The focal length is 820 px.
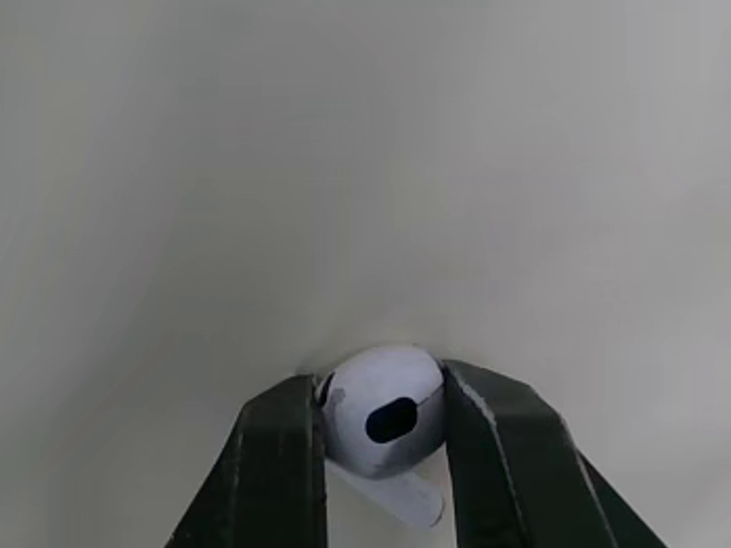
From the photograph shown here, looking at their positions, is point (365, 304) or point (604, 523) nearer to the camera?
point (604, 523)

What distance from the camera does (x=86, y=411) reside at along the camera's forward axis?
0.310 feet

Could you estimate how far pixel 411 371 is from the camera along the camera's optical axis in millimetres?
95

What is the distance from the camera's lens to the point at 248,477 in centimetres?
7.3

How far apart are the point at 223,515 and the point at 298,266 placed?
0.033 meters

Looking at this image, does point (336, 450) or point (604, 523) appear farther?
point (336, 450)

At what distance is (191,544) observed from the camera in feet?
0.223

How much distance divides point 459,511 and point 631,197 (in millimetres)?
42

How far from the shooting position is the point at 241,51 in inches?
3.27

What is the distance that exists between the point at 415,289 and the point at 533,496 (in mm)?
34

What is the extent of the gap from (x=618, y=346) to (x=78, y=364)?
6.7 centimetres

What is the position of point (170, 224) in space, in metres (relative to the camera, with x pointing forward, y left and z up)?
(0.088, 0.021, 0.005)

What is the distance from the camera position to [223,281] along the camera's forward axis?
9.3 centimetres

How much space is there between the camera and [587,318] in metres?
0.104

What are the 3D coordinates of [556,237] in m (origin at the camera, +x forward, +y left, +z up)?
(0.098, -0.022, 0.004)

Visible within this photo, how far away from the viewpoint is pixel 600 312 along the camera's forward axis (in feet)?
0.342

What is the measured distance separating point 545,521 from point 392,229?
0.127 ft

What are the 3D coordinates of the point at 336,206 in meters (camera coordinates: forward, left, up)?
(0.092, 0.003, 0.007)

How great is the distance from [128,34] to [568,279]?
5.8 centimetres

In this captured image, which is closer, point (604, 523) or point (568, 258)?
point (604, 523)

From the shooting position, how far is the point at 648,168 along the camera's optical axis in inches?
3.82
